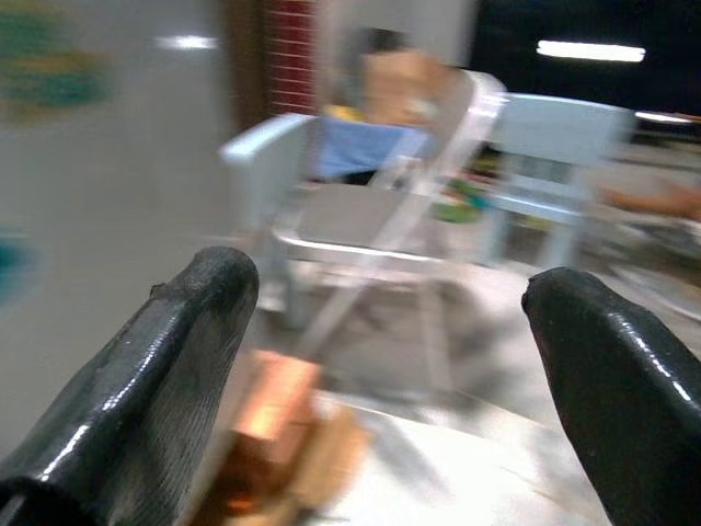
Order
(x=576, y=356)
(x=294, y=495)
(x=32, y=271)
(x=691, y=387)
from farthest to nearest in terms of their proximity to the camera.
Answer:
1. (x=294, y=495)
2. (x=32, y=271)
3. (x=576, y=356)
4. (x=691, y=387)

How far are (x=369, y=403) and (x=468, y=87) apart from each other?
2.466 ft

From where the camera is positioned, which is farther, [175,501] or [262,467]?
[262,467]

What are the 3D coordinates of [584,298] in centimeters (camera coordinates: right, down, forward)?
(4.4, 0.7, 8.2)

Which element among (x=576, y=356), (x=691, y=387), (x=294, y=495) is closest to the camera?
(x=691, y=387)

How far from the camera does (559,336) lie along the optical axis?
8.8 centimetres

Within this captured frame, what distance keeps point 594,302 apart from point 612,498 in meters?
0.032

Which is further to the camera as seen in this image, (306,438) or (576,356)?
(306,438)

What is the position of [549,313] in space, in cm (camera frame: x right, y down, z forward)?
(4.2, 1.1, 9.2)

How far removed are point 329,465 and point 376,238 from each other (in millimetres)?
474

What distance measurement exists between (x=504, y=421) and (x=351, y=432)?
360mm

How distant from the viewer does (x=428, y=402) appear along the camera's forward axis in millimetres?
1061

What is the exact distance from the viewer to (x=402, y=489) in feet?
2.887

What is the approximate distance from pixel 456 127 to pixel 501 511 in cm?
75.3

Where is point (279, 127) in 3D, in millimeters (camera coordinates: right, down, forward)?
(-146, -280, 932)

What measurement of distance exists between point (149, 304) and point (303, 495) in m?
0.850

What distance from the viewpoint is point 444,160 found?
0.844 m

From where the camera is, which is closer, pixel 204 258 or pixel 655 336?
pixel 655 336

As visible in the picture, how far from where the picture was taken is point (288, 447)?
2.747 ft

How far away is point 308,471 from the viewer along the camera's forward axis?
0.843 metres

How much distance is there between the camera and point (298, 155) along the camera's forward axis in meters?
1.030

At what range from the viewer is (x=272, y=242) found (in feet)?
3.296

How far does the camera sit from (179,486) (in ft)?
0.229
